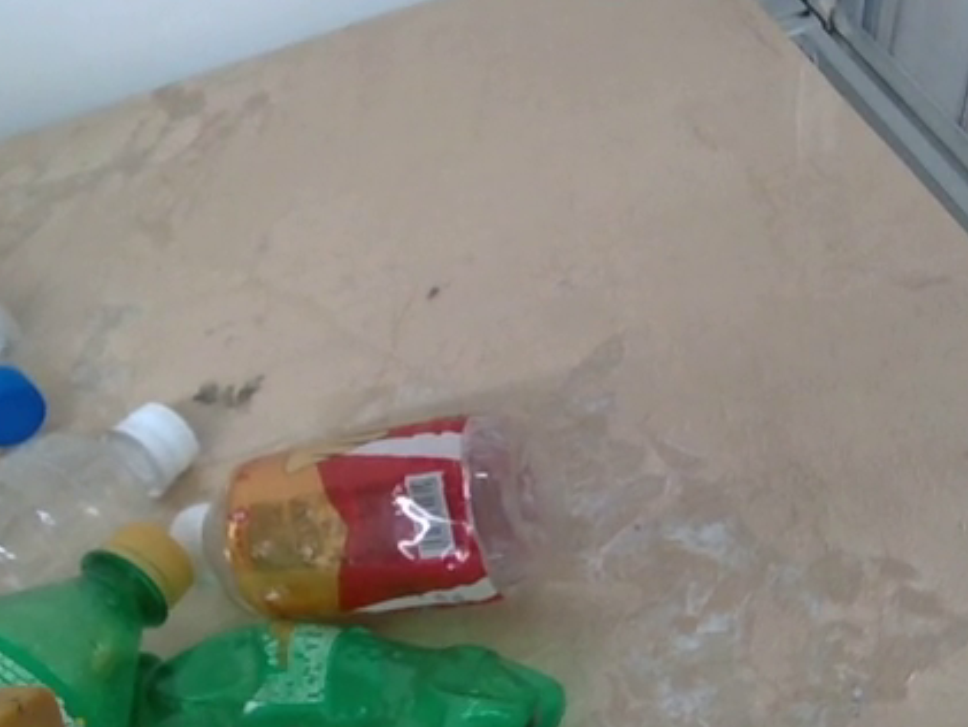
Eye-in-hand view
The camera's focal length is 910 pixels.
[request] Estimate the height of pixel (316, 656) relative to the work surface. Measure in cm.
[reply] 3.3 centimeters
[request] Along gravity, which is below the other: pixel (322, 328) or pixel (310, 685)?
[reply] pixel (322, 328)
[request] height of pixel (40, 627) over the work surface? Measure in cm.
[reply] 8.0 centimeters
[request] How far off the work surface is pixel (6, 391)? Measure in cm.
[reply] 3.7 centimeters
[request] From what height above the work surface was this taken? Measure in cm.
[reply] 28.5 centimeters
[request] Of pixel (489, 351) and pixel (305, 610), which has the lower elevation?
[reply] pixel (489, 351)
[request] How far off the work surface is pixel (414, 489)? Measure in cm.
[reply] 6.5 centimeters
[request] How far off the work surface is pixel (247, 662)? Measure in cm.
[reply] 2.6 centimeters
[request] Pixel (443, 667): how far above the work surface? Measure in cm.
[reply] 4.3 centimeters
